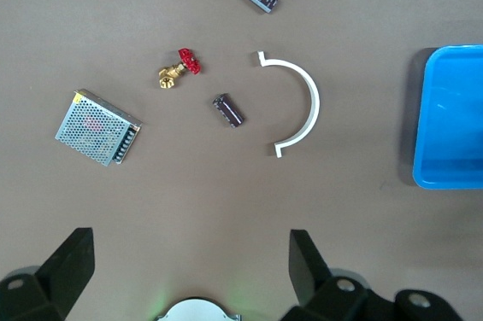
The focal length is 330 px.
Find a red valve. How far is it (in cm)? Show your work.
Location: (187, 58)
Edges: (181, 48), (198, 72)
Size in pixels = sqrt((198 - 181)^2 + (72 - 48)^2) = 29 px
Physical size: about 4.9 cm
Distance from the camera = focal length * physical size / size in pixels = 330 * 4.9 / 29 = 55.8 cm
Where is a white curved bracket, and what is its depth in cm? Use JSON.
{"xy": [265, 62], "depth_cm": 58.1}
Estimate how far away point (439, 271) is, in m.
0.69
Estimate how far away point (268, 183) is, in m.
0.66
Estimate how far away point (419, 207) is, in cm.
66.0
